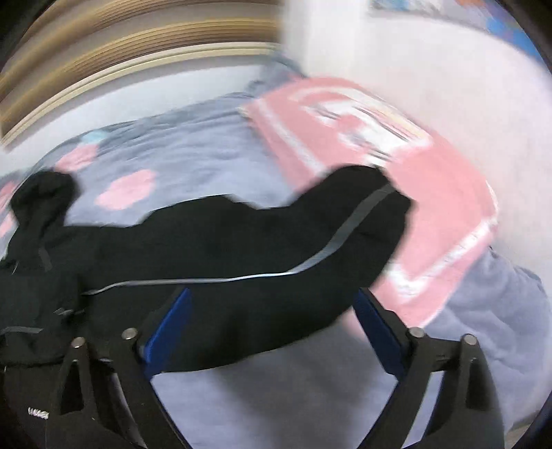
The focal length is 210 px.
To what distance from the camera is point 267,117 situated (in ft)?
1.601

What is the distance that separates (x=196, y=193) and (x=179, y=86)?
0.591 meters

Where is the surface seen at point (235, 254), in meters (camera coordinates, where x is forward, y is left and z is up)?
(0.251, 0.047, -0.030)

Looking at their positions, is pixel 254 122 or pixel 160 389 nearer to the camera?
pixel 160 389

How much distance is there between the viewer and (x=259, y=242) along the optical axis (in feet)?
0.889

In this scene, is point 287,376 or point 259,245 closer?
point 287,376

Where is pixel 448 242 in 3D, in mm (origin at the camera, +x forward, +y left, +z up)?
(210, -227, -17)

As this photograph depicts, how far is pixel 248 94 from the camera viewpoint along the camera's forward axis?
70.2 centimetres

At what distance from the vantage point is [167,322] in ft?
0.255

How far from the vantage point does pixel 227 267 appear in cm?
23.8

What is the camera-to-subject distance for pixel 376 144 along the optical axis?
0.965 ft

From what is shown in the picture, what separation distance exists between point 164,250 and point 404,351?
24.4 centimetres

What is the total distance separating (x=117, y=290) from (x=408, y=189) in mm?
389

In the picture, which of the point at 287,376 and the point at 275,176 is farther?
the point at 275,176

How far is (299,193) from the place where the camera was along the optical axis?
1.022 ft

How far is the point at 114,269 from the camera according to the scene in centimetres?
21.1

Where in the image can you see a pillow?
(431, 193)

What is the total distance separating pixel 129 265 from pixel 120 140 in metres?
0.588
